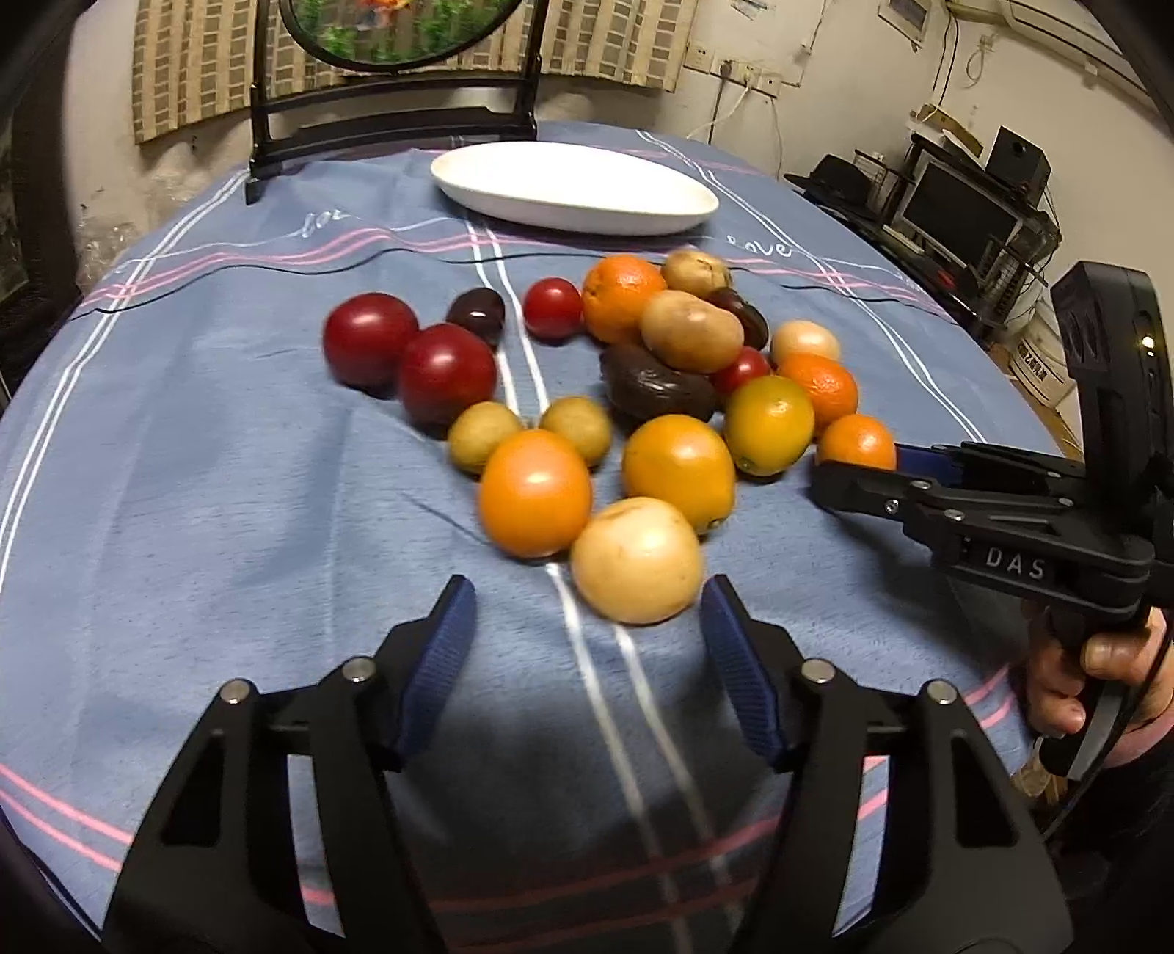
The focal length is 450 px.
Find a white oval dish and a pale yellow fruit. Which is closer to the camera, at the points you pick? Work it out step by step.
White oval dish: at (573, 213), depth ~ 26.6 cm
Pale yellow fruit: at (634, 561), depth ~ 11.5 cm
Compare the depths: 11.5 < 26.6
Closer: pale yellow fruit
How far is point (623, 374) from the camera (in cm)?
16.7
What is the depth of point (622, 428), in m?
0.19
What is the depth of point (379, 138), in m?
0.40
